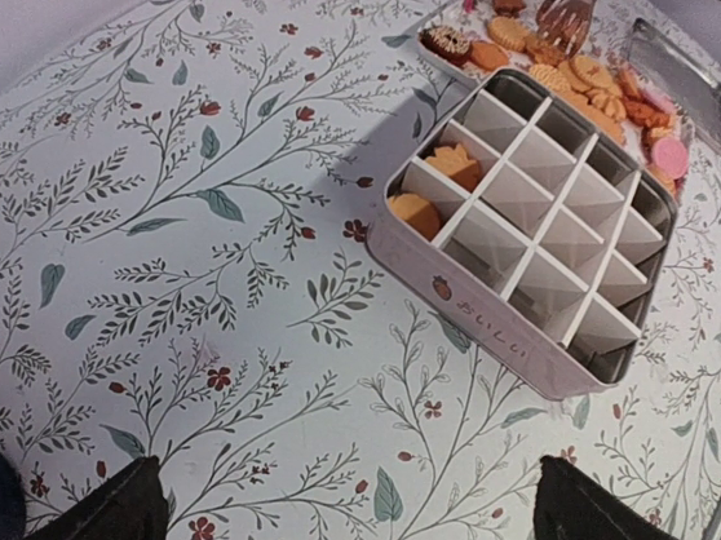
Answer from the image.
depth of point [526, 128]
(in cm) 27.9
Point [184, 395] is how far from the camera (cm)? 23.3
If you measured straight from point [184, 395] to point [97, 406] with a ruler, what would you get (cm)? 5.6
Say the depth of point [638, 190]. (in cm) 30.1
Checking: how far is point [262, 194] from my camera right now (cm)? 28.9
